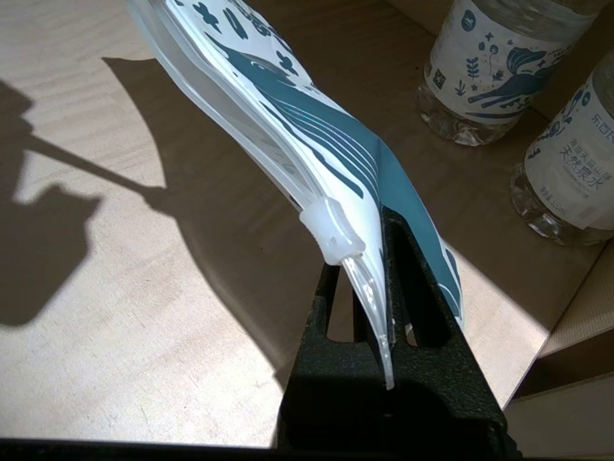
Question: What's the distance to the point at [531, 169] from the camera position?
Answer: ~22.4 cm

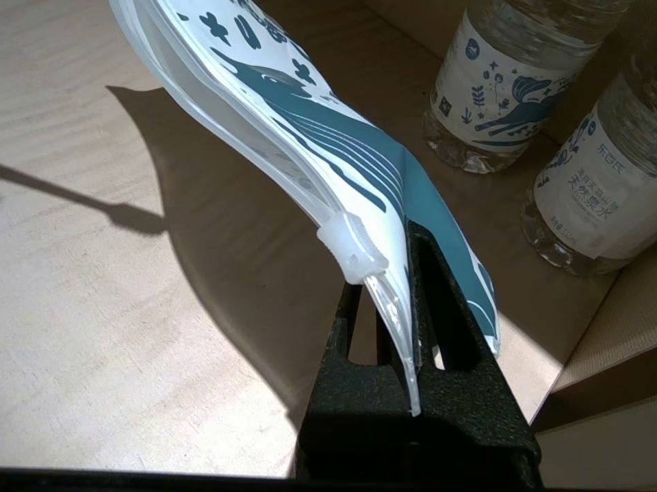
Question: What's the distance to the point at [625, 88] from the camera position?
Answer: ~18.3 cm

